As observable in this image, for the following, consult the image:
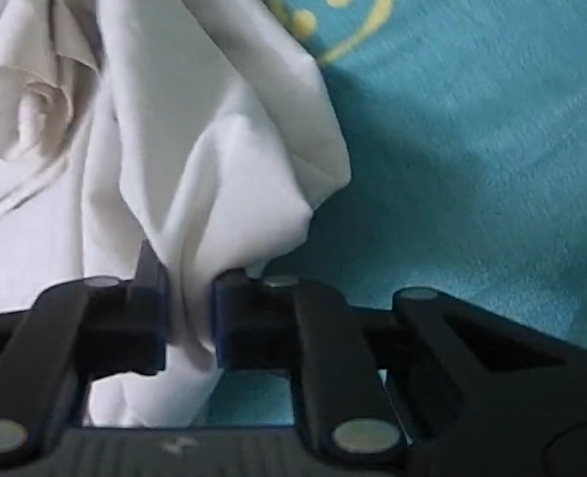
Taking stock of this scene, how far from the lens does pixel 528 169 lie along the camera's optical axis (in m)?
0.18

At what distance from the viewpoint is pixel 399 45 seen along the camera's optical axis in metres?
0.20

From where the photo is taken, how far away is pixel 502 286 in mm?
175

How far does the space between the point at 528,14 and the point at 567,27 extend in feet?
0.05

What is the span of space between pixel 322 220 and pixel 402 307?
119 millimetres

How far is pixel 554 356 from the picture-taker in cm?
7.9

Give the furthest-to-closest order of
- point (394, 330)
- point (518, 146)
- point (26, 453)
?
point (518, 146), point (394, 330), point (26, 453)

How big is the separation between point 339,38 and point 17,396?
183 mm

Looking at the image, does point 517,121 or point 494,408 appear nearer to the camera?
point 494,408

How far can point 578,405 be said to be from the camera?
68 millimetres

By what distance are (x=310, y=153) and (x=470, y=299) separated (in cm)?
6.4

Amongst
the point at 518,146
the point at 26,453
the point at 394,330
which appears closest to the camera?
the point at 26,453

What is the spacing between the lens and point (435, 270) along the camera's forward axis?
0.19m

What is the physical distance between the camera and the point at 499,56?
18.6 cm

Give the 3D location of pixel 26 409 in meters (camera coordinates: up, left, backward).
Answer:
(-0.020, 0.027, -0.063)

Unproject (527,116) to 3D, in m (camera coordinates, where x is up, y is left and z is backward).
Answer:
(0.033, -0.070, -0.178)

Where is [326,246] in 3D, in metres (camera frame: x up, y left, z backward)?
(-0.003, -0.011, -0.211)

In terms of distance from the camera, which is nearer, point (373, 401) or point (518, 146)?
point (373, 401)

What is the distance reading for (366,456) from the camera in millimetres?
62

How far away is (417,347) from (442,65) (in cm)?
13.2

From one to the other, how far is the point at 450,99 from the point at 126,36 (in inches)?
3.96

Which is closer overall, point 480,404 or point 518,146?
point 480,404

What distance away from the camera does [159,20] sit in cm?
16.6
